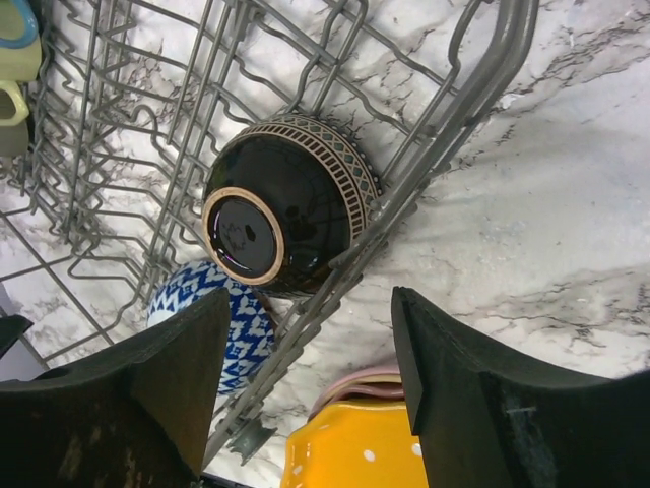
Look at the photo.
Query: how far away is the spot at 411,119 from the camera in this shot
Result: 8.4 inches
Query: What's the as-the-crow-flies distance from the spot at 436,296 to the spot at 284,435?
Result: 8.5 inches
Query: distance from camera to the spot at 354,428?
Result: 9.8 inches
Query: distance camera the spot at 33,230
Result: 19.3 inches
